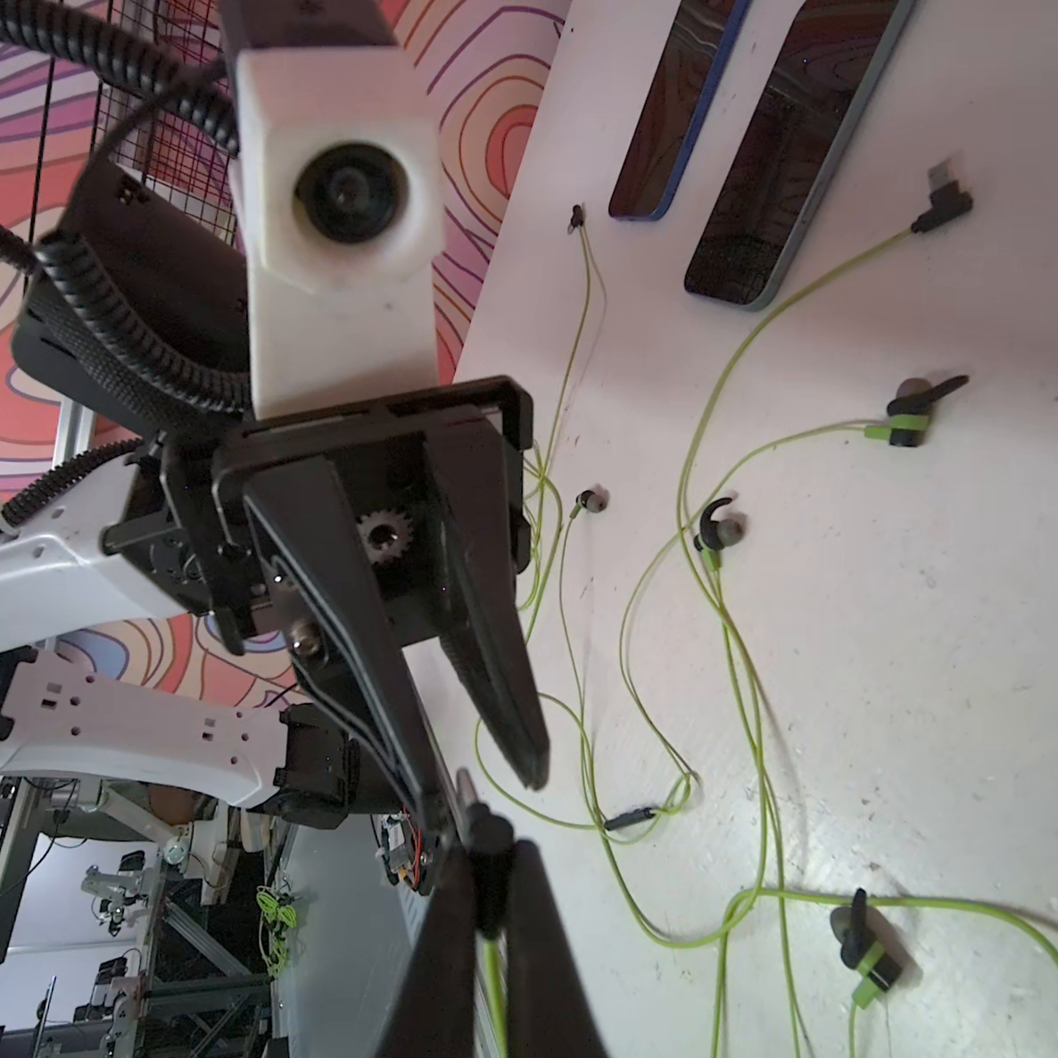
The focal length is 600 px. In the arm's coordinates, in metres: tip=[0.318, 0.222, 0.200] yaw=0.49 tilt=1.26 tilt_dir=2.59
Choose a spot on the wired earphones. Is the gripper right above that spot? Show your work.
Wired earphones: at (872, 961)
Spot straight below the gripper: (1028, 887)
Error right in the picture ≈ -0.051 m
Error up in the picture ≈ -0.021 m
Picture right, in the arm's axes = (cos(yaw), sin(yaw)) = (cos(0.49), sin(0.49)) = (0.882, 0.471)
Picture up, in the arm's axes = (-sin(yaw), cos(yaw)) = (-0.471, 0.882)
Move = error right × picture right + error up × picture up = -0.051 × (0.882, 0.471) + (-0.021) × (-0.471, 0.882) = (-0.035, -0.043) m
New position = tip + move = (0.318, 0.222) + (-0.035, -0.043) = (0.283, 0.179) m
Distance to move = √((-0.035)² + (-0.043)²) = 0.055 m
Lined up (within 0.02 m)? 0.055 ≥ 0.02, so no
